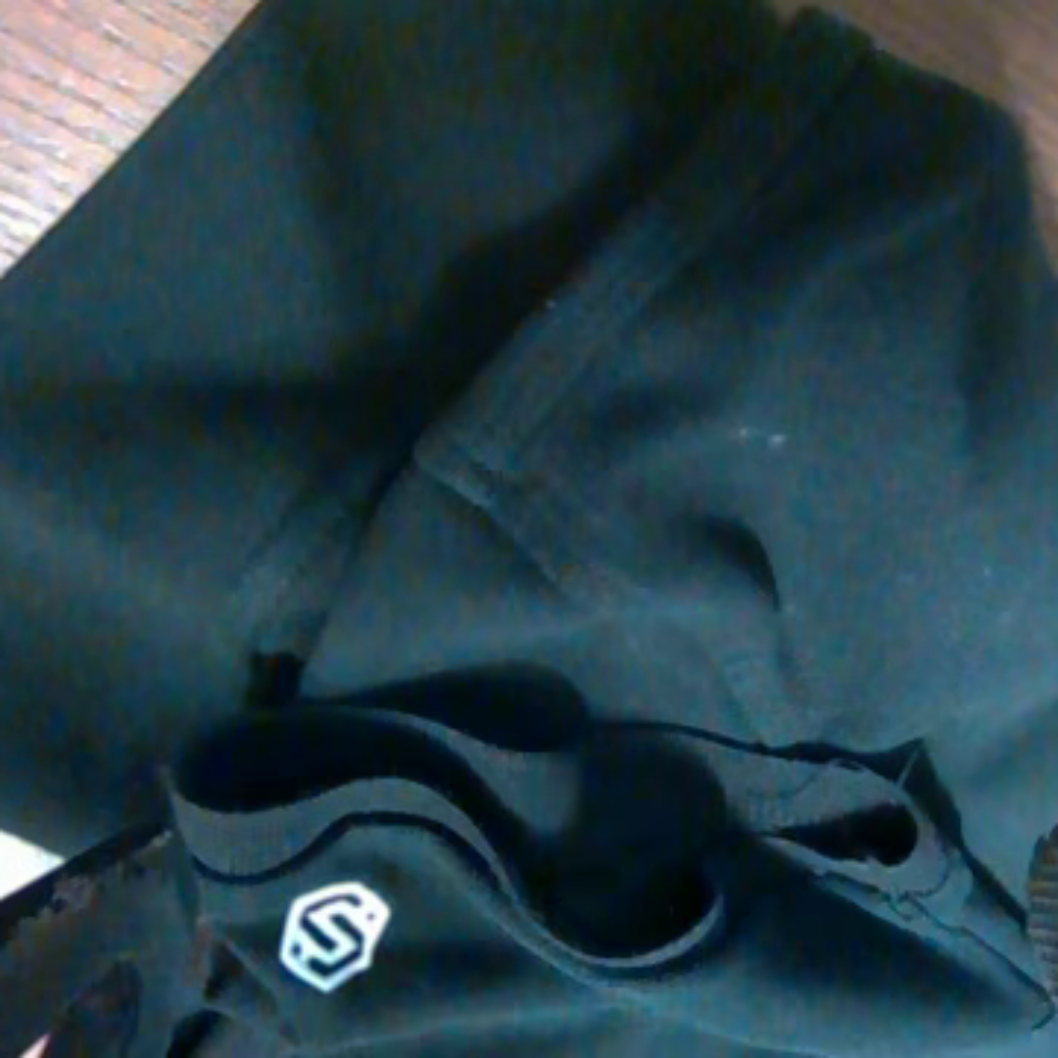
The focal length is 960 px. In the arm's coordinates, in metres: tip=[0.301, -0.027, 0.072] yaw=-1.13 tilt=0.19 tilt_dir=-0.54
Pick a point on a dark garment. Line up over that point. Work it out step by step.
Dark garment: pixel (506, 483)
Spot straight below the gripper: (546, 595)
Error right in the picture ≈ -0.006 m
Error up in the picture ≈ 0.018 m
Picture right, in the arm's axes = (cos(yaw), sin(yaw)) = (cos(-1.13), sin(-1.13)) = (0.427, -0.904)
Picture up, in the arm's axes = (-sin(yaw), cos(yaw)) = (0.904, 0.427)
Move = error right · picture right + error up · picture up = -0.006 · (0.427, -0.904) + 0.018 · (0.904, 0.427) = (0.014, 0.013) m
Target = tip + move = (0.301, -0.027) + (0.014, 0.013) = (0.315, -0.014) m
Length of the move = √(0.014² + 0.013²) = 0.019 m
Lined up already (within 0.02 m)? 0.019 < 0.02, so yes
